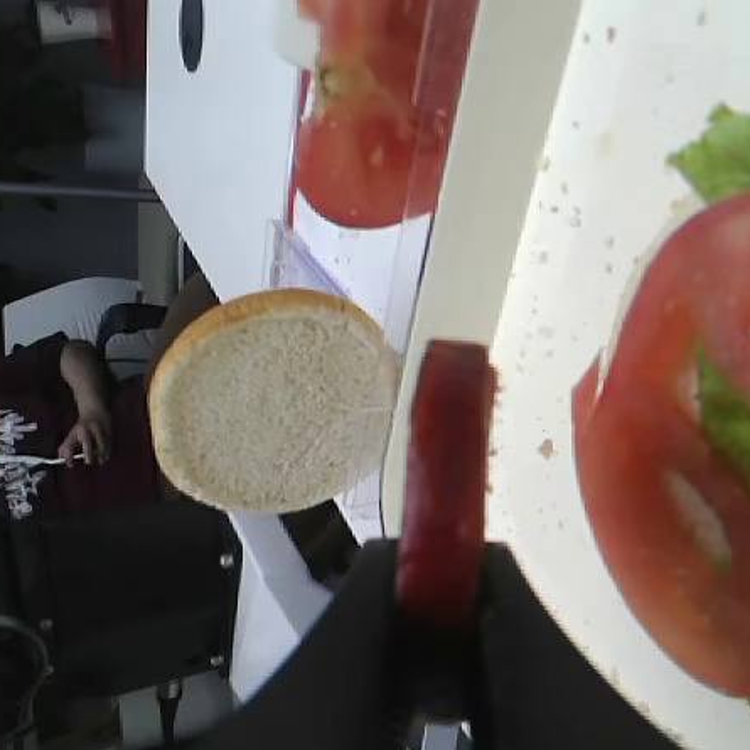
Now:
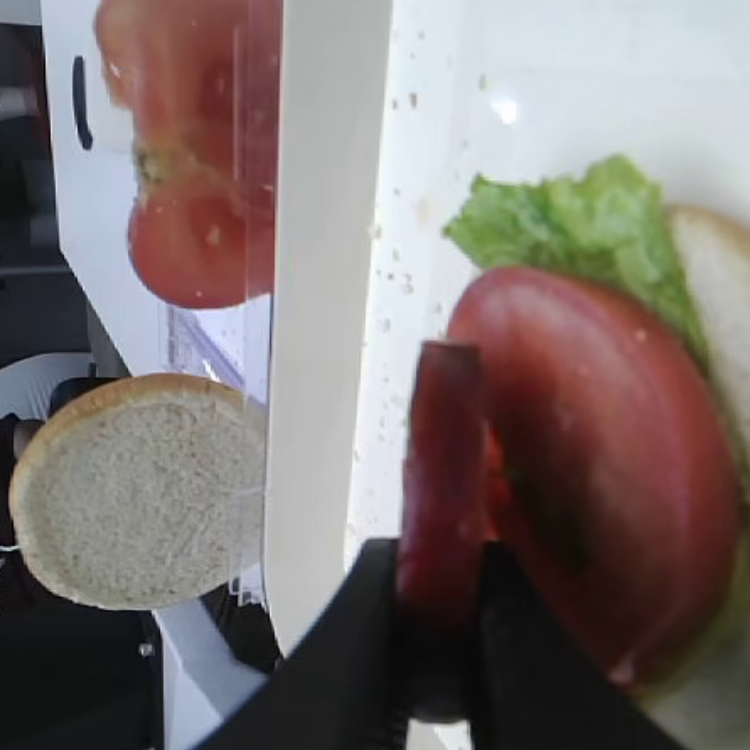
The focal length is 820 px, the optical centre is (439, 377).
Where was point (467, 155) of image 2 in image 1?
[671, 90]
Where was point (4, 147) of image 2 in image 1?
[66, 68]
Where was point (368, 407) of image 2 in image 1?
[508, 338]
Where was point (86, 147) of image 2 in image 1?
[191, 68]
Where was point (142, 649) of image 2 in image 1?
[222, 560]
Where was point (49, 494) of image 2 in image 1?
[189, 393]
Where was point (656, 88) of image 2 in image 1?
out of view
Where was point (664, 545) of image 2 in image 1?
out of view
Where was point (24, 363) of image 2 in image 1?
[72, 284]
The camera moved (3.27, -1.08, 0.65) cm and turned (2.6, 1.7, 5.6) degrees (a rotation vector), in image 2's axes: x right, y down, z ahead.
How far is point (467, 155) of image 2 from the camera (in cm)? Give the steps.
In image 1: (671, 90)
Lens distortion: small
Without the rotation = (671, 90) rotated by (-2.6, -1.7, -5.6) degrees = (615, 114)
Parallax in x = 615 − 467 = 148 px
Pixels from centre = 615 − 439 = 176 px
Depth = (focal length × move right − pixels from centre × move ahead) ÷ parallax = (820 × 3.27 − 176 × 0.65) ÷ 148 = (2681.4 − 114.4) ÷ 148 = 2567 ÷ 148 = 17.3 cm
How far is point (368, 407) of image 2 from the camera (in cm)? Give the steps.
In image 1: (508, 338)
Lens distortion: small
Without the rotation = (508, 338) rotated by (-2.6, -1.7, -5.6) degrees = (481, 370)
Parallax in x = 481 − 368 = 113 px
Pixels from centre = 481 − 439 = 42 px
Depth = (focal length × move right − pixels from centre × move ahead) ÷ parallax = (820 × 3.27 − 42 × 0.65) ÷ 113 = (2681.4 − 27.3) ÷ 113 = 2654.1 ÷ 113 = 23.5 cm
